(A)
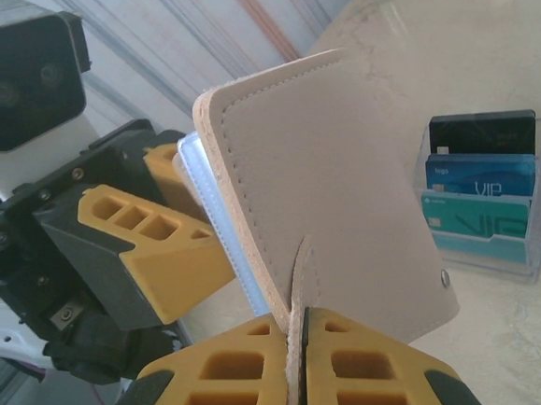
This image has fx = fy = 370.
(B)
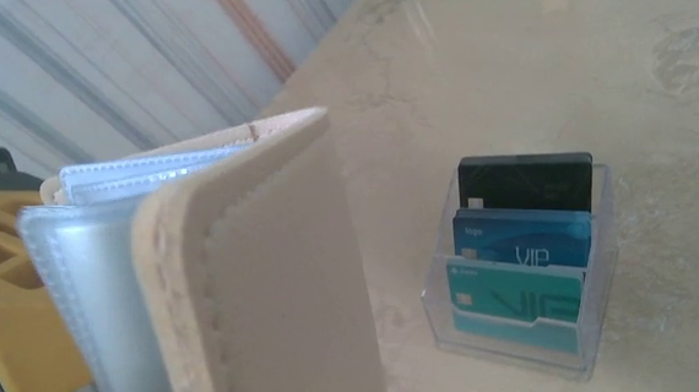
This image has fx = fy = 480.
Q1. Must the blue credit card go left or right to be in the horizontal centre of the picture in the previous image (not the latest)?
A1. Left

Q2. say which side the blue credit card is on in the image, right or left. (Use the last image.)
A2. Right

